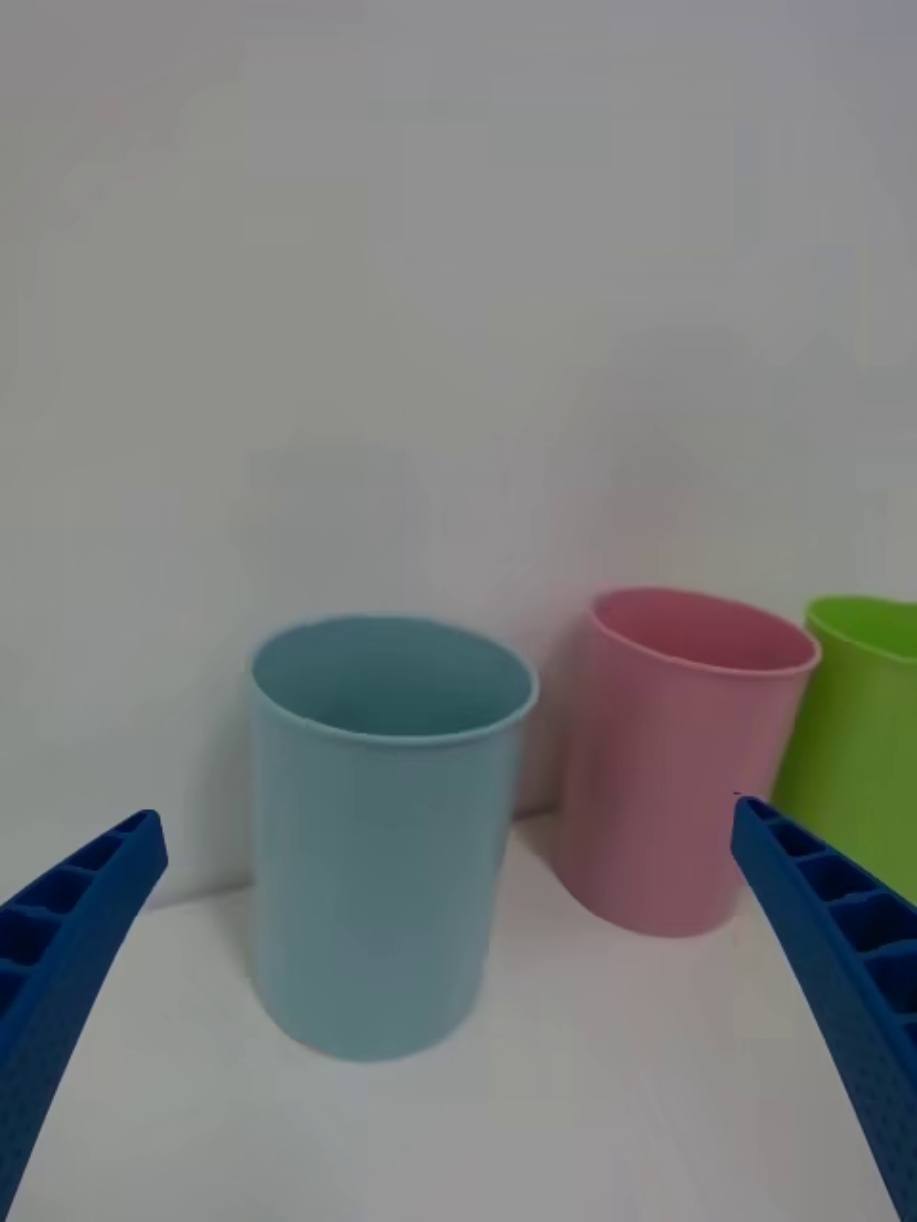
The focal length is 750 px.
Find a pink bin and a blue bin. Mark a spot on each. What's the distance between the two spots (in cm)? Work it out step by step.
Pink bin: pixel (667, 718), depth ≈ 49.6 cm
Blue bin: pixel (383, 791), depth ≈ 36.4 cm
Offset in the image plane ≈ 17.6 cm
Depth offset = 49.6 - 36.4 = 13.2 cm
Straight-line distance = sqrt(offset in the image plane^2 + depth offset^2) = sqrt(17.6^2 + 13.2^2) = 22.0 cm
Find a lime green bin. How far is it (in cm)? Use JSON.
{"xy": [851, 760], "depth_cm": 56.3}
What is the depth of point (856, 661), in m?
0.546
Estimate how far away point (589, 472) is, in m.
0.569
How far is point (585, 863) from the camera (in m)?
0.572
